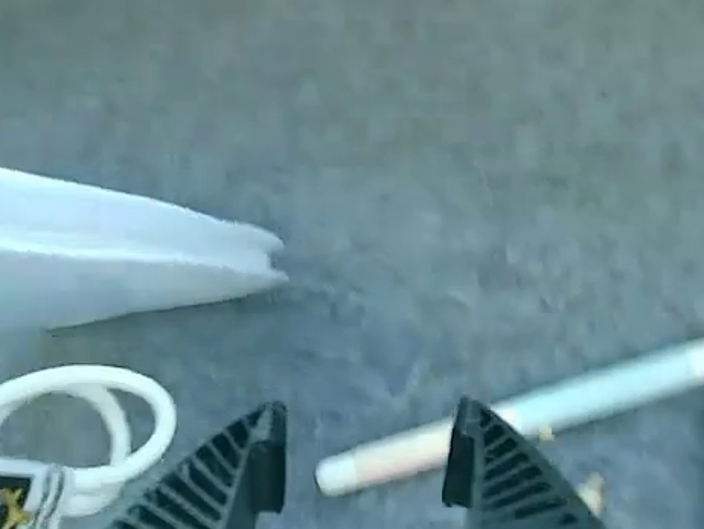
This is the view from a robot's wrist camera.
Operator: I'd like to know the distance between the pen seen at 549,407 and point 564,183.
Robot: 9.4 cm
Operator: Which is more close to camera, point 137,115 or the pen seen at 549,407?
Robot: The pen seen at 549,407
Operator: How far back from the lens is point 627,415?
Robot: 22.6 cm
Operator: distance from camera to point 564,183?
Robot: 27.3 cm
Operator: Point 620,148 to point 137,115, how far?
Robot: 23.8 cm
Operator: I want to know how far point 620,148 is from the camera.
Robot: 27.4 cm
